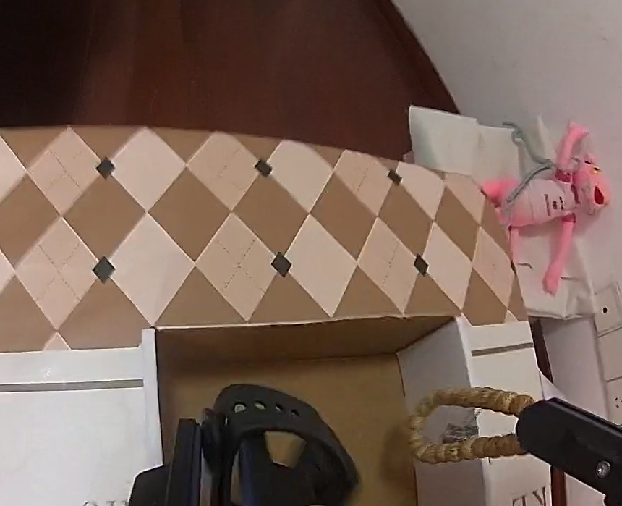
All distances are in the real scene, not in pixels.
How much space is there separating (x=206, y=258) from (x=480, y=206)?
0.931ft

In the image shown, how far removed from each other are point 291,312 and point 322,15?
137.5cm

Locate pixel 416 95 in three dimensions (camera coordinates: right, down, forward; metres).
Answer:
(0.345, -0.493, 1.313)

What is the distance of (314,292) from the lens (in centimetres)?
31.2

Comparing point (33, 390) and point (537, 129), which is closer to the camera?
point (33, 390)

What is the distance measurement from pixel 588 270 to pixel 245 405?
0.895 m

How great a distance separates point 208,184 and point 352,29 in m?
1.302

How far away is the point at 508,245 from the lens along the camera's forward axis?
1.378 ft

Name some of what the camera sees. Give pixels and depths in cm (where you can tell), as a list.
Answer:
- table (178, 244): 29.1 cm
- black strap watch (283, 432)
- open cardboard box (279, 363): 27.4 cm

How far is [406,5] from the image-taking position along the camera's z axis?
137.4 cm

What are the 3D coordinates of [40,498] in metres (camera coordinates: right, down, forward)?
(-0.147, 0.136, 0.186)

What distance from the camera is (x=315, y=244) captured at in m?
0.331

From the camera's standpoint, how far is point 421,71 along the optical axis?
1.327m

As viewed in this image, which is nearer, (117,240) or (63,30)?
(117,240)

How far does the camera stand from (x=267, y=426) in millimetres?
115

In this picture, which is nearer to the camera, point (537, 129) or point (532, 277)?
point (532, 277)

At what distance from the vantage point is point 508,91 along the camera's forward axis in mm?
995

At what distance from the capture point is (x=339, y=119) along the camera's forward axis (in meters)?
1.122
